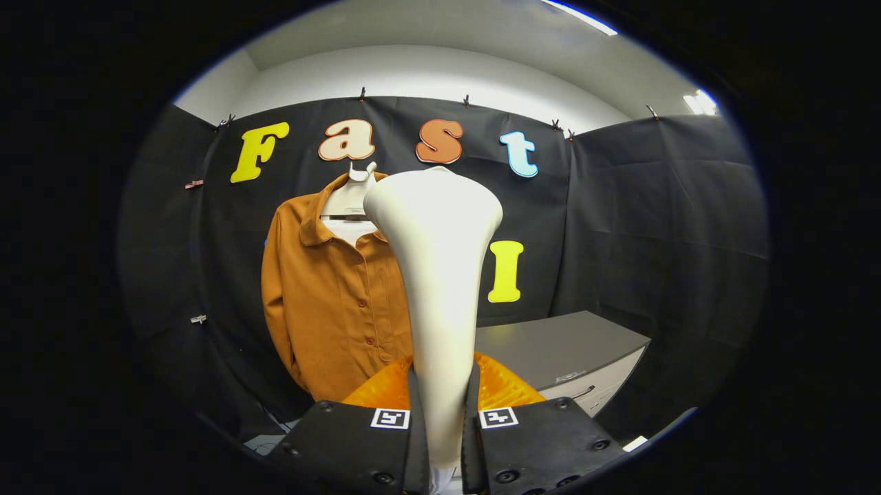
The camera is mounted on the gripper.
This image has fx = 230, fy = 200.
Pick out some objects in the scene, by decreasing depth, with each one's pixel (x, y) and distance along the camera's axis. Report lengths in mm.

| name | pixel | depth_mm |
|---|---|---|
| yellow letter | [506, 253] | 971 |
| blue letter | [517, 146] | 919 |
| orange letter | [440, 144] | 842 |
| yellow letter | [351, 139] | 742 |
| brown button-up shirt | [336, 310] | 402 |
| grey drawer cabinet | [586, 357] | 375 |

